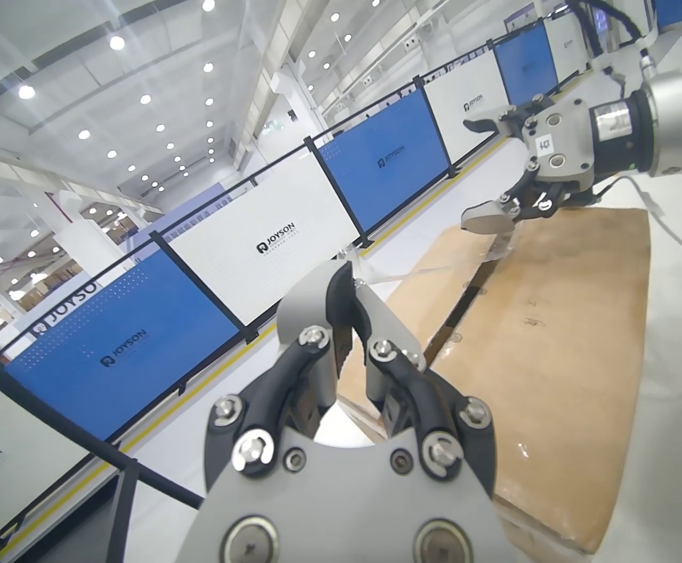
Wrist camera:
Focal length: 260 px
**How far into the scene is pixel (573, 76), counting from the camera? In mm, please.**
3800 millimetres.

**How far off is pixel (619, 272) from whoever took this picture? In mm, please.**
194 millimetres.

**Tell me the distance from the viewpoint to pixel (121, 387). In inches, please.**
73.4 inches.

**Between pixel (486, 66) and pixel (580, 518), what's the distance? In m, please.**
4.243 metres.

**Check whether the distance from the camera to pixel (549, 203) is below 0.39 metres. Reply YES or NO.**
YES.

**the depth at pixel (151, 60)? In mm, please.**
5119 millimetres.

